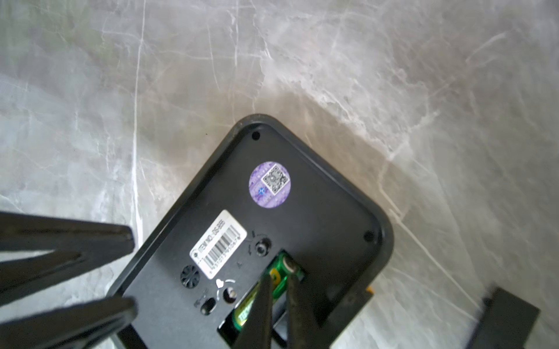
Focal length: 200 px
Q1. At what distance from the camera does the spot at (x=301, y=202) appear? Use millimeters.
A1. 102 mm

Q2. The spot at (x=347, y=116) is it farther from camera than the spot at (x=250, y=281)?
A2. Yes

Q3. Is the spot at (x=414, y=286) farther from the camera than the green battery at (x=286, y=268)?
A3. Yes

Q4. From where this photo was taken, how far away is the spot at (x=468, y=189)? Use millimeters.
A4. 119 mm

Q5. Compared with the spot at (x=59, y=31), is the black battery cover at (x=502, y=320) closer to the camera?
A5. Yes

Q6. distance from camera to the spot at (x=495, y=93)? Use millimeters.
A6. 122 mm

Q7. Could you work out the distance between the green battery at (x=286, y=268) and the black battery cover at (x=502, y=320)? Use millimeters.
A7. 123 mm

